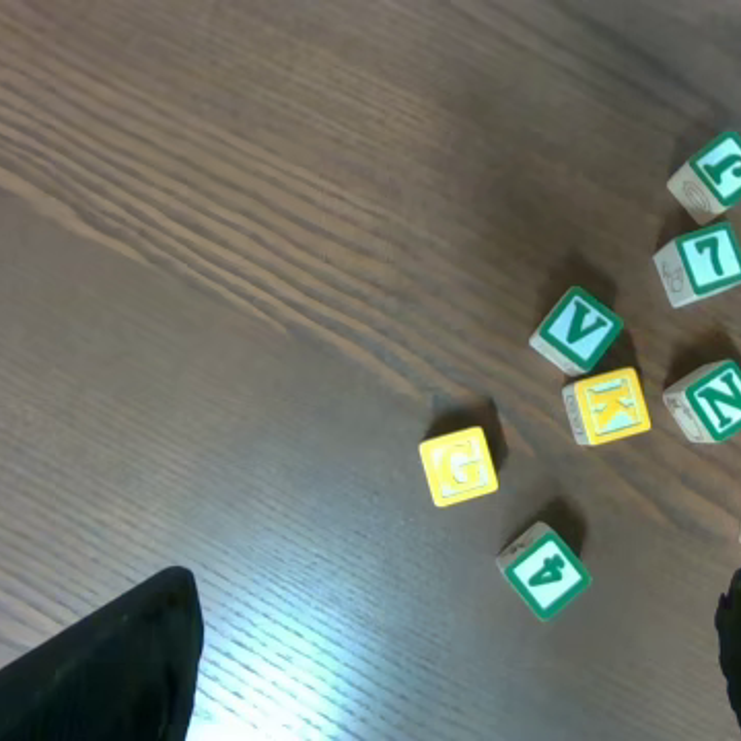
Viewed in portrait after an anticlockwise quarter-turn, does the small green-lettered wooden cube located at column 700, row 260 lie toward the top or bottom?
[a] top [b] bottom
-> a
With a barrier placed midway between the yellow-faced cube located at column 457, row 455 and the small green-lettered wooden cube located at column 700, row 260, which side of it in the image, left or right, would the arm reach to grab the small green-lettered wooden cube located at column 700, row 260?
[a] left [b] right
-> b
